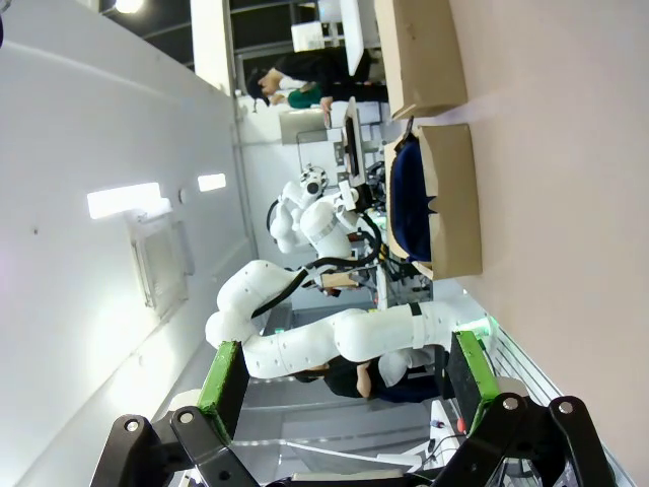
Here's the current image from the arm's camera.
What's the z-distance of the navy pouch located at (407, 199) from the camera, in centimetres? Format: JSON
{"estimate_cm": 60.7}
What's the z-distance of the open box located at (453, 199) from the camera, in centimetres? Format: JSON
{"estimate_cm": 54.0}
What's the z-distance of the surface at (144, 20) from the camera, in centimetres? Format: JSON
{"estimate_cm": 407.0}
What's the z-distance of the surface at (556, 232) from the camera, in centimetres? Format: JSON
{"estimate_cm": 33.7}
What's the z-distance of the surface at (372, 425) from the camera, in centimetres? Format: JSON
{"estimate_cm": 392.5}
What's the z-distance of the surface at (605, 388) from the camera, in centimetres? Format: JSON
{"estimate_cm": 25.3}
